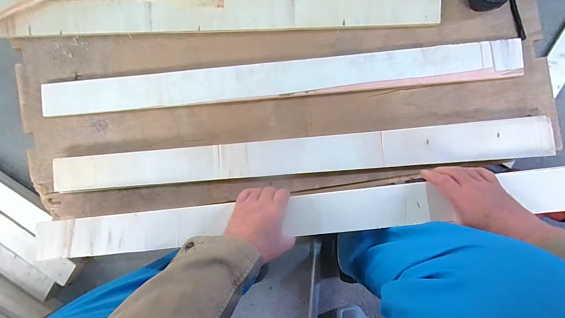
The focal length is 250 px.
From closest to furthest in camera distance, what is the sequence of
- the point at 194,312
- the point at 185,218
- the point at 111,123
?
the point at 194,312 < the point at 185,218 < the point at 111,123

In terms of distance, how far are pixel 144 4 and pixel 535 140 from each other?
2.701ft

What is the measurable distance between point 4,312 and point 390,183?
3.627 feet

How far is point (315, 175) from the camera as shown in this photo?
1.712 ft

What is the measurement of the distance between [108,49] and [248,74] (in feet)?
1.11

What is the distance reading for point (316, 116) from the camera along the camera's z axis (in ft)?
1.69

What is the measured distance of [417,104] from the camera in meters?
0.50

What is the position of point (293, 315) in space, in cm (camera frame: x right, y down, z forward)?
(3.0, 44.2, 70.1)

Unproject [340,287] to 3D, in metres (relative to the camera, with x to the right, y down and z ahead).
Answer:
(0.163, 0.359, 0.692)

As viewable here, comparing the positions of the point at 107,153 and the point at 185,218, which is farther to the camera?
the point at 107,153

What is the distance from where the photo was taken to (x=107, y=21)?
0.55m

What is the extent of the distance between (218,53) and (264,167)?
27.3 cm

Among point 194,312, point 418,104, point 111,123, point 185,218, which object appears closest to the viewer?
point 194,312

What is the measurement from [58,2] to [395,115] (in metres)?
0.76

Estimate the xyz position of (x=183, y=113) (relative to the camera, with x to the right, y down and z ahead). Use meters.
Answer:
(-0.217, -0.101, 0.546)

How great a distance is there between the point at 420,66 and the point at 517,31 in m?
0.19

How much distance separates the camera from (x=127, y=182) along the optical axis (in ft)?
1.73

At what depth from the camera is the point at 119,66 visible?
56.5 centimetres

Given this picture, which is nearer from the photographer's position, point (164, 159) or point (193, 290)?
point (193, 290)

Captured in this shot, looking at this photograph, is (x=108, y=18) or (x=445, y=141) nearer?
(x=445, y=141)

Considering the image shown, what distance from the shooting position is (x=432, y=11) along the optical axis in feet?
1.59

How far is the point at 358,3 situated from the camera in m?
0.49

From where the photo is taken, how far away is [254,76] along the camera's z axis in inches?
20.12
